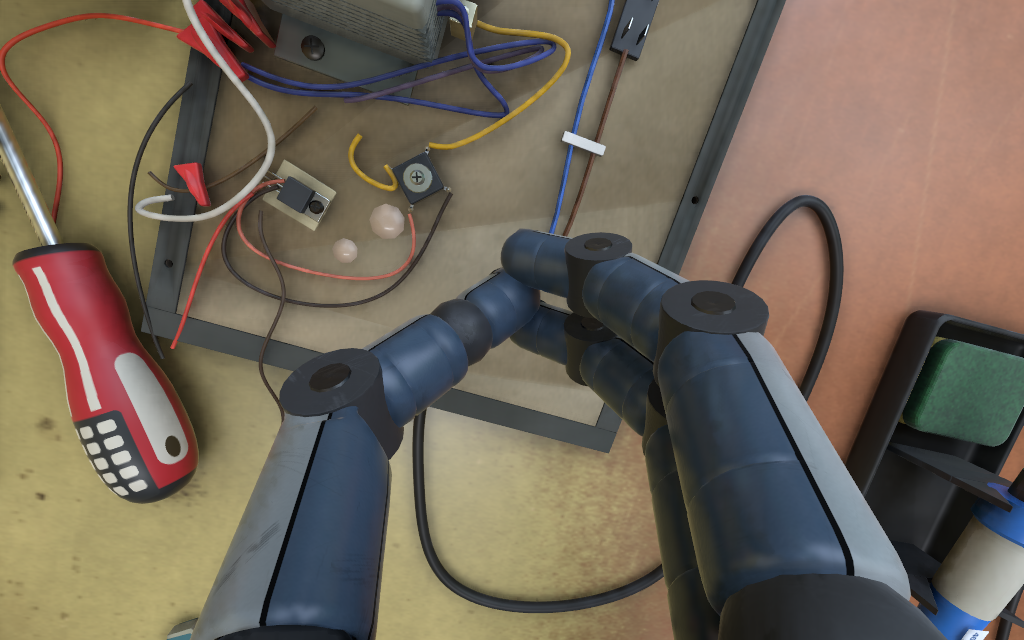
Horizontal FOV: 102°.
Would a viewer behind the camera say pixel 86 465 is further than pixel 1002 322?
No

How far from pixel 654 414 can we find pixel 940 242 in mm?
230

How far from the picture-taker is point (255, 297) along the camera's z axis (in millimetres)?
167

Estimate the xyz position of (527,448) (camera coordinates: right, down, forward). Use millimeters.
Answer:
(8, 65, 209)

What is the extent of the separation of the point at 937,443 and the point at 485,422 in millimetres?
250

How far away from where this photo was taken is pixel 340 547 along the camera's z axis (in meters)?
0.057

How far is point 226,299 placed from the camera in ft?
0.546

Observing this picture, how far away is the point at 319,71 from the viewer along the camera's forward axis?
0.152 meters

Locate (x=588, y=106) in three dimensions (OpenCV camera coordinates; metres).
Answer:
(0.031, -0.085, 0.165)

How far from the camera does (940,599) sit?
195 millimetres

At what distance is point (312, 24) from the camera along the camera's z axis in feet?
0.483

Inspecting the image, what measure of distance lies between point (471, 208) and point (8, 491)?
24.7 cm

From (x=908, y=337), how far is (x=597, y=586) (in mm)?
208

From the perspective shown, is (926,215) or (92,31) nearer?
(92,31)

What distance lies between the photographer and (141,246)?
17.3cm

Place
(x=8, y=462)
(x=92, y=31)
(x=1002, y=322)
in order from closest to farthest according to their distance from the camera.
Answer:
(x=92, y=31)
(x=8, y=462)
(x=1002, y=322)

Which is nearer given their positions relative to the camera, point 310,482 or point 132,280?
point 310,482

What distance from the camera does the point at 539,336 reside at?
0.119 meters

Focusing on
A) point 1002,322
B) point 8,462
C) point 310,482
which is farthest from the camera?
point 1002,322

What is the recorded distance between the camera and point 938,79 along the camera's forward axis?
191 millimetres

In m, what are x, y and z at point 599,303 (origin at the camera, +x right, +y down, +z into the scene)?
(0.019, -0.004, 0.091)

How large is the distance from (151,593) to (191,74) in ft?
0.786

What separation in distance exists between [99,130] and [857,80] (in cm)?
32.3
